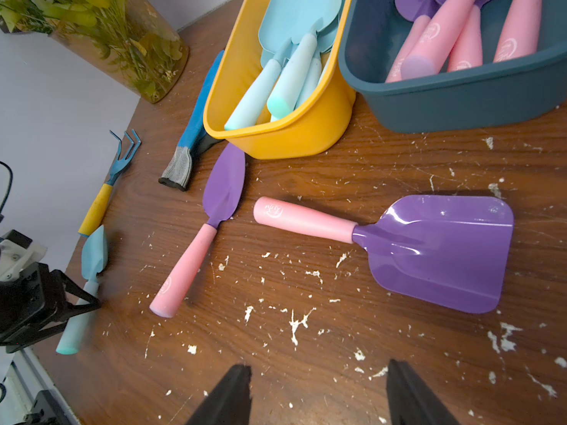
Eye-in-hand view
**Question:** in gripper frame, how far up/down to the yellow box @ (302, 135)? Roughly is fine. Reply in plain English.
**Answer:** It's 6cm up.

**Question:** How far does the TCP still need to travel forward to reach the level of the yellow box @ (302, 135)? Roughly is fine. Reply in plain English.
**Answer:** I'd say 19cm.

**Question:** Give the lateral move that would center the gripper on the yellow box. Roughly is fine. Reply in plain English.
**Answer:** Approximately 1cm to the left.

